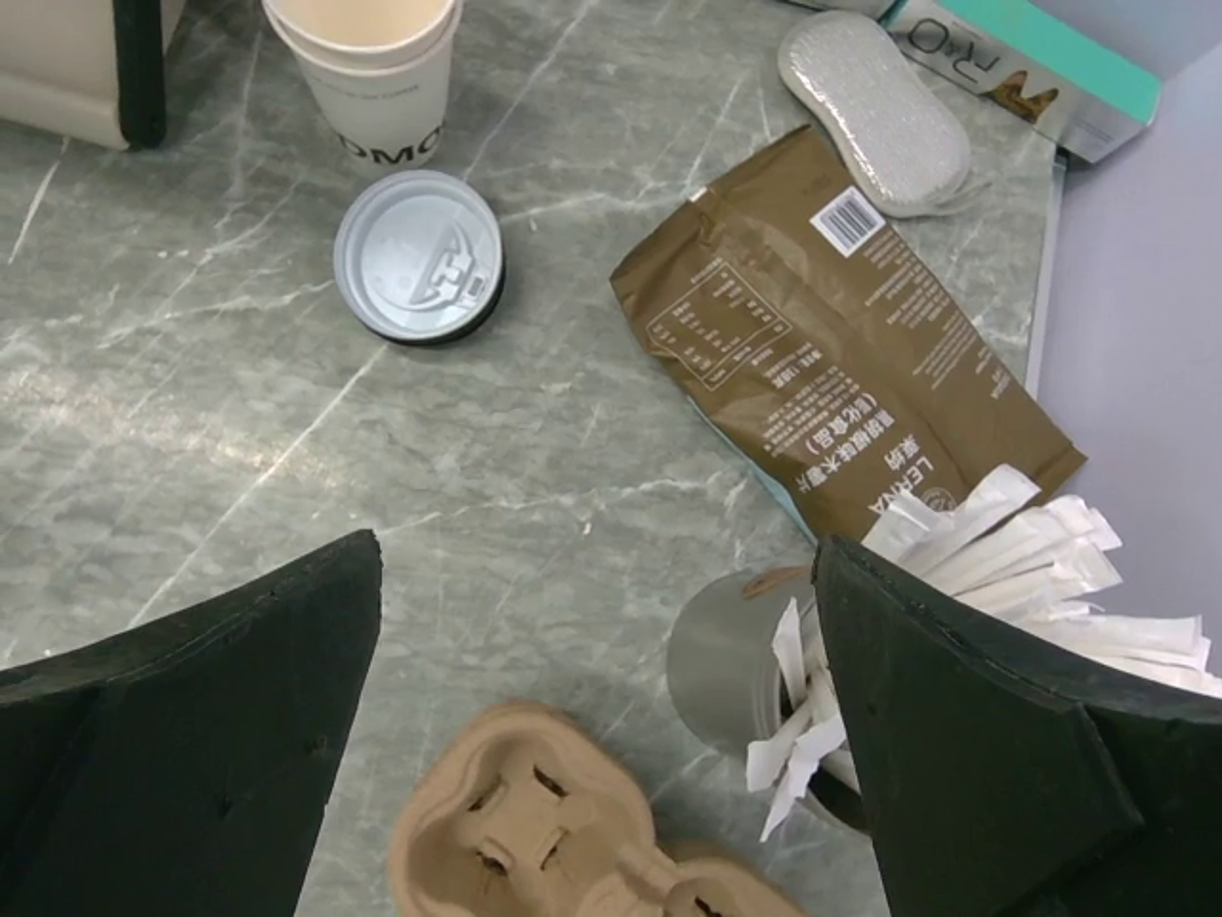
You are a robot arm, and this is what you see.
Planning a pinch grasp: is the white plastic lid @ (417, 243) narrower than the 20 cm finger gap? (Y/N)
Y.
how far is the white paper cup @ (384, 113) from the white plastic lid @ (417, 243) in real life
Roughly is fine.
Approximately 7 cm.
